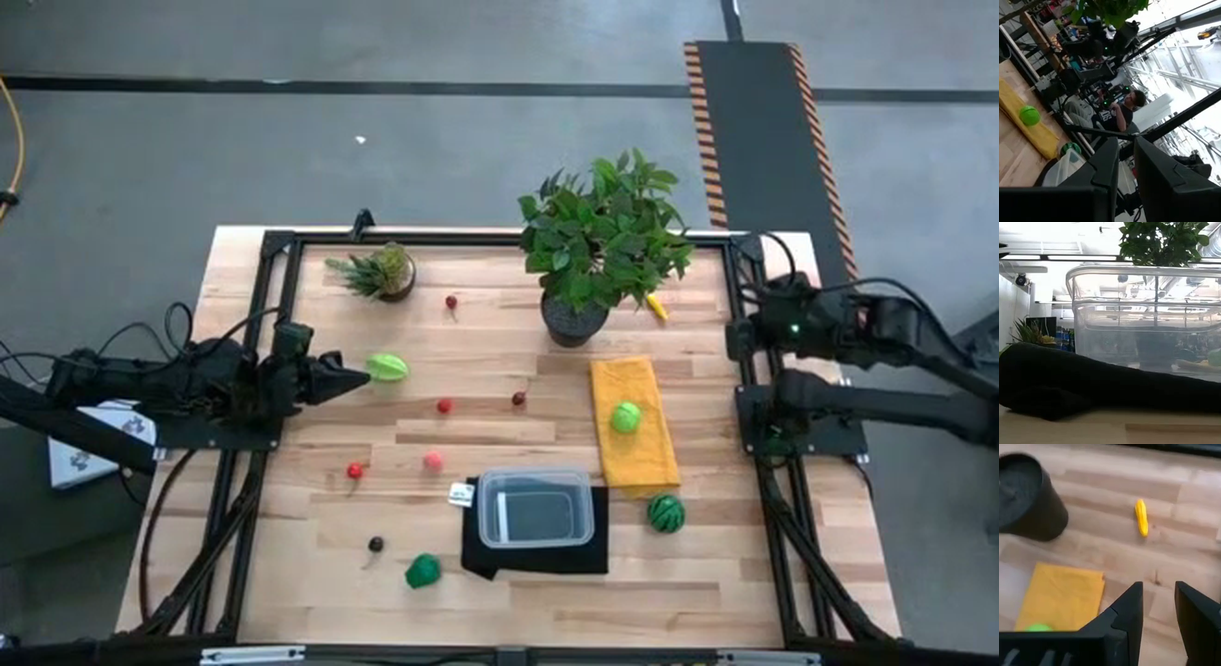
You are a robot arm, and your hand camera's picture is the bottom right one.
(1) Is the camera more than 31mm away from the point at column 1135, row 613? Write 1 for yes and 0 for no.
Solution: 1
(2) Does the dark pot near column 1011, row 496 appear deeper in the image than the point at column 1199, row 622? Write 1 for yes and 0 for no.
Solution: 1
(3) From the camera's point of view, is the point at column 1058, row 579 more than 800mm away? Write 1 for yes and 0 for no.
Solution: 0
(4) From the point at column 1072, row 466, how far is the dark pot near column 1011, row 496? Tell me briefly.
Solution: Approximately 150mm.
